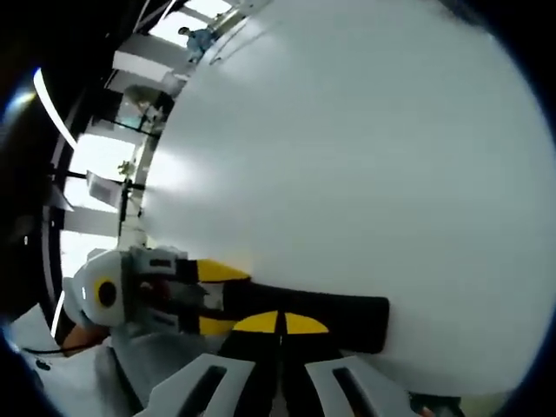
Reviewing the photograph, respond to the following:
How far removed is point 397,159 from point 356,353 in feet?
0.47

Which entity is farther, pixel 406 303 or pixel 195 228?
pixel 195 228

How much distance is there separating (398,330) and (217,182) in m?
0.26

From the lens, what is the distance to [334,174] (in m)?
0.14

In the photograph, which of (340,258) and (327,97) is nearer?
(340,258)

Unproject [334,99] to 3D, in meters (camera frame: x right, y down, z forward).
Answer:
(0.051, -0.118, 0.140)

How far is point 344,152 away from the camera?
0.13 meters

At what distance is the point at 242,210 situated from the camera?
19.7 cm

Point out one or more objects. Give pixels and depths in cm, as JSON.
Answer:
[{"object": "remote", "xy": [321, 314], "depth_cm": 10.5}, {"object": "bare desk", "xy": [347, 156], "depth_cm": 12.9}]

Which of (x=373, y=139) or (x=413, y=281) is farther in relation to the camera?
(x=373, y=139)

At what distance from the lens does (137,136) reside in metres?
2.40

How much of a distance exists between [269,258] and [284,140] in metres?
0.12

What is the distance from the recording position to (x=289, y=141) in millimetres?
167

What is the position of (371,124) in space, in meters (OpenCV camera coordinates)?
(0.072, -0.078, 0.117)

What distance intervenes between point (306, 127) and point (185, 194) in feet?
0.86

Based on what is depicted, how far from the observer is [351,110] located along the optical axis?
0.421 ft

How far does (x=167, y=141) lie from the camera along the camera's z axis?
1.842 ft

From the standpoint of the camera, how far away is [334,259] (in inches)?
4.99
